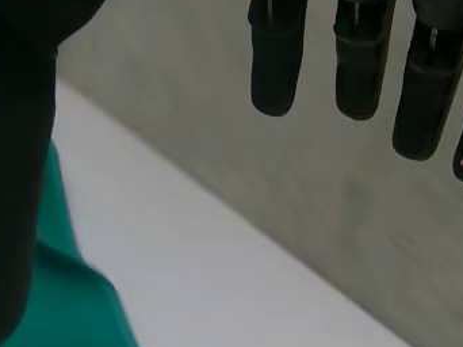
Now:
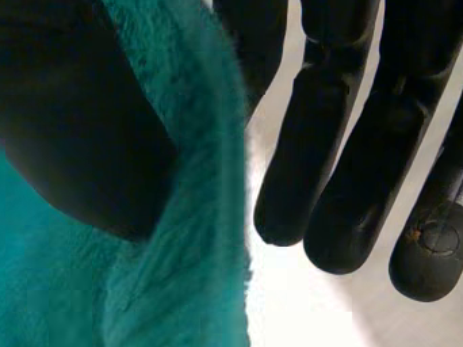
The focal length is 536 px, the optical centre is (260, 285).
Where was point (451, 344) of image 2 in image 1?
out of view
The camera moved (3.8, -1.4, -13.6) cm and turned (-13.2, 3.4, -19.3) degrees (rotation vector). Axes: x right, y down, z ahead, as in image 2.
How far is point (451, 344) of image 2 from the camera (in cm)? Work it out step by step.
Same point in image 1: out of view, so can't triangulate
Depth ≈ 66.7 cm
